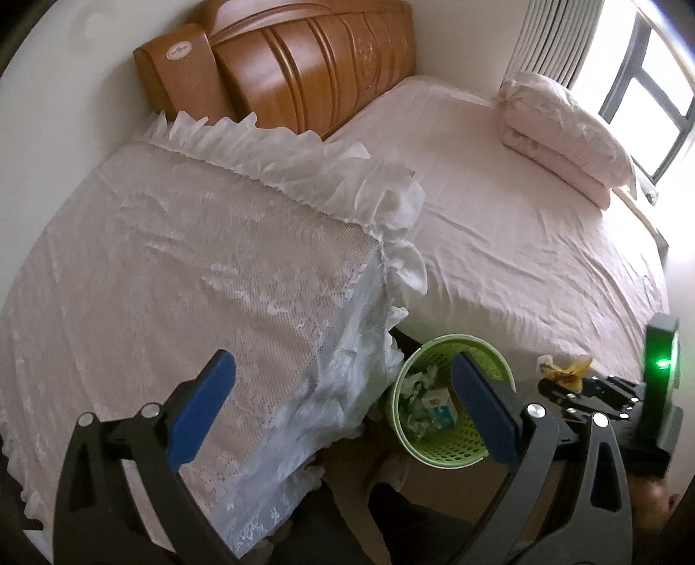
[request] So how far away from us is pixel x=514, y=213 in this picture?
1: 28 inches 2: 14 inches
[reply] 1: 28 inches
[request] From this vantage point, how far off is pixel x=269, y=108?
1: 45 inches 2: 21 inches
[reply] 2: 21 inches
[request] What's the range from the camera to pixel x=318, y=309?
1: 8 inches 2: 12 inches 3: 16 inches
[reply] 1: 8 inches
[request] How far off is pixel x=302, y=368 from whoever took this picture?
1: 7 inches 2: 5 inches 3: 2 inches 4: 3 inches
[reply] 1: 7 inches
[request] From where this photo was taken, how far away is pixel x=472, y=256?
1: 15 inches 2: 40 inches 3: 9 inches 4: 24 inches
[reply] 4: 24 inches
[request] Say the depth of pixel x=412, y=124.
1: 98 inches 2: 58 inches 3: 21 inches 4: 35 inches
[reply] 4: 35 inches
